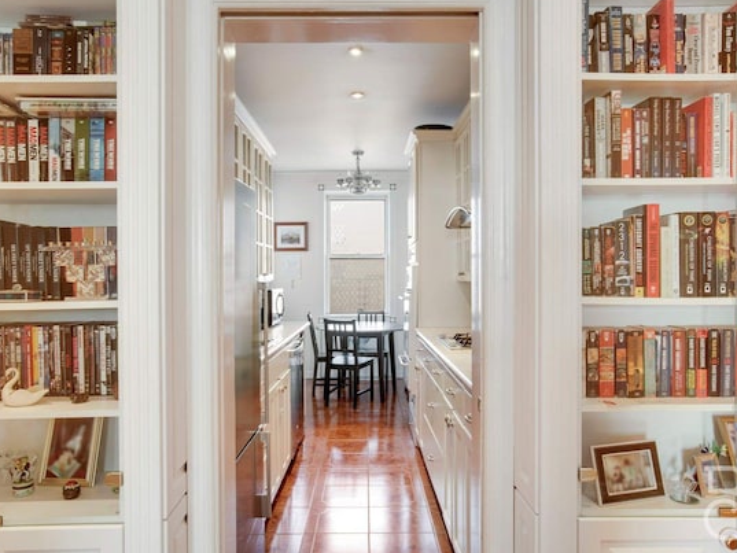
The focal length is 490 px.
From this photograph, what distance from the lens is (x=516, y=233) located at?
4.80 feet

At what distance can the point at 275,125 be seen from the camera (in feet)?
15.0

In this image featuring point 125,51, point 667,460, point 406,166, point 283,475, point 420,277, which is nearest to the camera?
point 125,51

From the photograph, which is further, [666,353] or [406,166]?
[406,166]

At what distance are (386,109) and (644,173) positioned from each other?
2.94 meters

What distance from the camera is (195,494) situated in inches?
58.0

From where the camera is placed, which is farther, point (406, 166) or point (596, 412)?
point (406, 166)

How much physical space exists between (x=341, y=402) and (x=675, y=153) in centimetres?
495

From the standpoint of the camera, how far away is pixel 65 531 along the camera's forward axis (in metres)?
1.29

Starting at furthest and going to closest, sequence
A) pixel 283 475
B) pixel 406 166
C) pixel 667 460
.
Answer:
1. pixel 406 166
2. pixel 283 475
3. pixel 667 460

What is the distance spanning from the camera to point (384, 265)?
690 cm

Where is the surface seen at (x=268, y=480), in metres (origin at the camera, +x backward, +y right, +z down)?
(-2.87, -0.59, 1.20)

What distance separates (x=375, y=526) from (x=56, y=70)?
2.82 meters

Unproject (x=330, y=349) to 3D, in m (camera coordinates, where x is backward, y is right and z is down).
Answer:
(-5.80, -0.46, 0.86)

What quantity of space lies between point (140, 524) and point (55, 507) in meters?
0.30

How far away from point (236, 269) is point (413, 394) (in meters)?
3.24

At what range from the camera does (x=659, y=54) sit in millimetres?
1458

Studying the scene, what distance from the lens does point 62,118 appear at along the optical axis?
1.48 meters

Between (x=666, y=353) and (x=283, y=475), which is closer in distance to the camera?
(x=666, y=353)

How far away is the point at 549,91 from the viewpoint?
1.31 metres

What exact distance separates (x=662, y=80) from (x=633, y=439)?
1067 millimetres

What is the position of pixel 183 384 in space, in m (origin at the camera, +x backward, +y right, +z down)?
(-1.44, -0.55, 0.32)

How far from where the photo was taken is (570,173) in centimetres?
132
